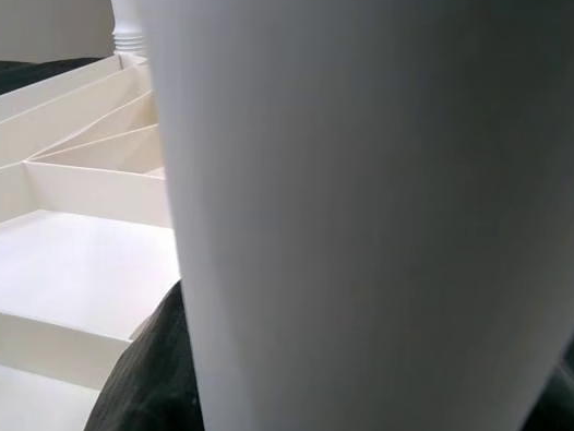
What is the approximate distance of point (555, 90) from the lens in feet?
0.139

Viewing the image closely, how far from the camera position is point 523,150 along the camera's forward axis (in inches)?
1.76

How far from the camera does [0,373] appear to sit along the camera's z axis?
0.184 metres

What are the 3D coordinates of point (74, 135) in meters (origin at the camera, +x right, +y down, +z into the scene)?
(-0.153, -0.057, 0.315)

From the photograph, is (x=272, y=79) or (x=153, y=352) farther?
(x=153, y=352)

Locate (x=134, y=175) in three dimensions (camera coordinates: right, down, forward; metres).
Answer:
(-0.093, -0.025, 0.267)

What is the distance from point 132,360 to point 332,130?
0.045 metres

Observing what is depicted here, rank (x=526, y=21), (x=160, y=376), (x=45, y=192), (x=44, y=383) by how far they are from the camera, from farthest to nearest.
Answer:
1. (x=45, y=192)
2. (x=44, y=383)
3. (x=160, y=376)
4. (x=526, y=21)

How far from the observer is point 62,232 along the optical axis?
0.270 meters

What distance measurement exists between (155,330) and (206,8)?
47 millimetres

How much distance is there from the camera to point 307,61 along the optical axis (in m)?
0.043

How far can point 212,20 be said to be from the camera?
0.145 ft

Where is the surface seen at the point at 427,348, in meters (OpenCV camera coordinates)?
(0.017, 0.016, 0.054)

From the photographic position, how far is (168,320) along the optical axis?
2.74 inches

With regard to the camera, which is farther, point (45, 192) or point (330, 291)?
point (45, 192)

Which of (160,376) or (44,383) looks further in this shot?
(44,383)

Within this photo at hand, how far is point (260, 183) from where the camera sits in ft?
0.160

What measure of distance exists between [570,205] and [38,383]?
20.1cm

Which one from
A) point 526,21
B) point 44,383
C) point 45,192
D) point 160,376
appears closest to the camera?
point 526,21

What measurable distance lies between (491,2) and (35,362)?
0.672 ft

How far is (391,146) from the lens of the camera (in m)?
0.044
